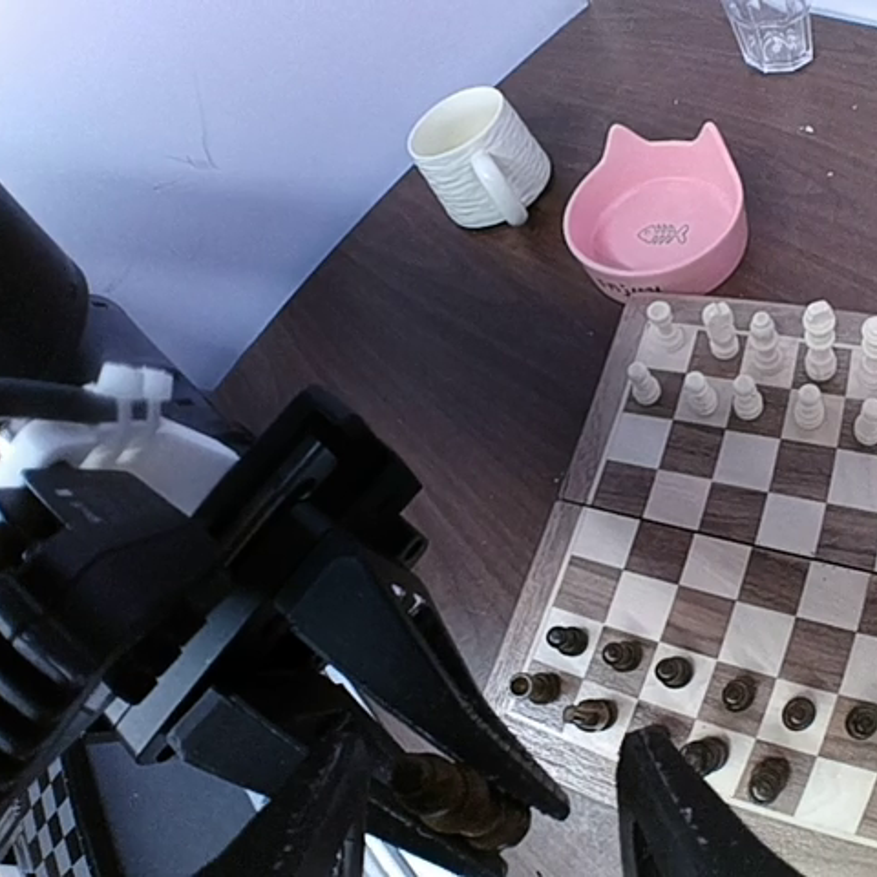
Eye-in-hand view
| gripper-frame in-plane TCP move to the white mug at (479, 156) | Left by 0.2 inches, then up by 4.1 inches. |
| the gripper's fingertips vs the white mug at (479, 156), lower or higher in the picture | Lower. |
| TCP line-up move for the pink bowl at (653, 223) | Right by 4.7 inches, then up by 2.3 inches. |
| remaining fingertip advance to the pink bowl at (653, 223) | 14.9 inches. |
